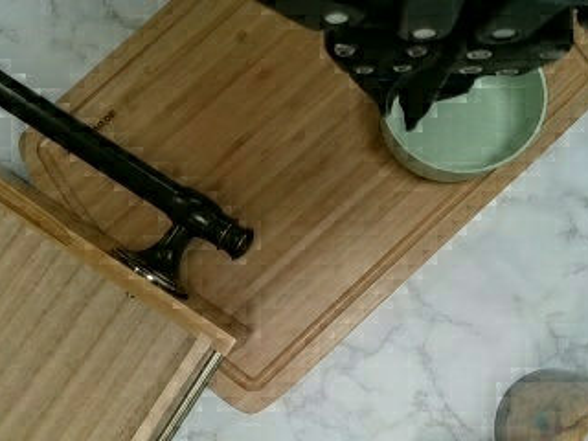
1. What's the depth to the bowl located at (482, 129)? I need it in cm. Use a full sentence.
The bowl located at (482, 129) has a depth from the camera of 44.1 centimetres.
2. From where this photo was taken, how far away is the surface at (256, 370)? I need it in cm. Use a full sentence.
The distance between the camera and the surface at (256, 370) comes out to 43.1 centimetres.
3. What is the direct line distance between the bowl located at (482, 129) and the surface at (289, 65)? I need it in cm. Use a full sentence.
The vector from the bowl located at (482, 129) to the surface at (289, 65) has a length of 16.1 centimetres.
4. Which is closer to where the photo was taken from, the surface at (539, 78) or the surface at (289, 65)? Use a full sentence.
For the surface at (539, 78) versus the surface at (289, 65), closer to the camera is the surface at (539, 78).
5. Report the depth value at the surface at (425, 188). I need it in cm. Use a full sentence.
The camera is separated from the surface at (425, 188) by 44.2 centimetres.
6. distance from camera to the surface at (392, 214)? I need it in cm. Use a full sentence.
Relative to the camera, the surface at (392, 214) sits at a depth of 44.0 centimetres.
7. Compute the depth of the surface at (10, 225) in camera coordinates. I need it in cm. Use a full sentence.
The camera is separated from the surface at (10, 225) by 43.1 centimetres.
